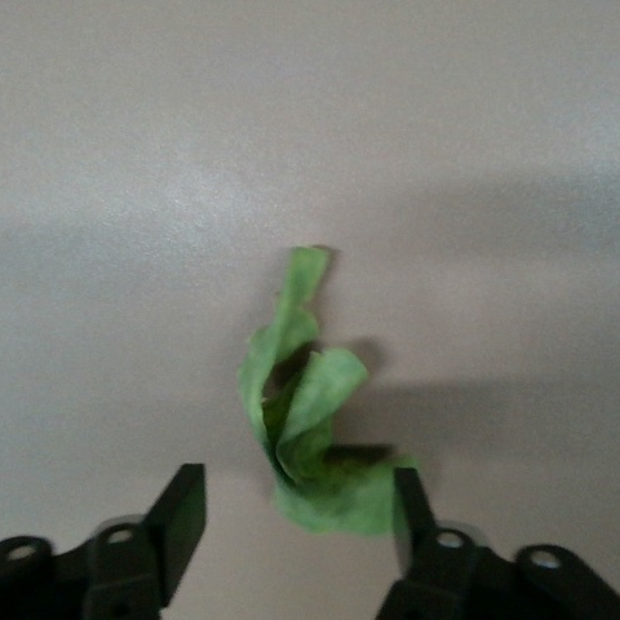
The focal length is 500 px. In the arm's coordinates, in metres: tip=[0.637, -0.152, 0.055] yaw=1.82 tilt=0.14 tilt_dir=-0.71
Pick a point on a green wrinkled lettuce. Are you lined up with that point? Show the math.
Green wrinkled lettuce: at (306, 412)
Going straight down, the gripper lands at: (315, 450)
Gap right in the picture ≈ -0.002 m
Gap up in the picture ≈ 0.019 m
Picture right, in the arm's axes = (cos(yaw), sin(yaw)) = (cos(1.82), sin(1.82)) = (-0.247, 0.969)
Picture up, in the arm's axes = (-sin(yaw), cos(yaw)) = (-0.969, -0.247)
Move = gap right × picture right + gap up × picture up = -0.002 × (-0.247, 0.969) + 0.019 × (-0.969, -0.247) = (-0.018, -0.007) m
Goal = tip + move = (0.637, -0.152) + (-0.018, -0.007) = (0.619, -0.159) m
Length of the move = √((-0.018)² + (-0.007)²) = 0.019 m
Lined up (within 0.02 m)? 0.019 < 0.02, so yes
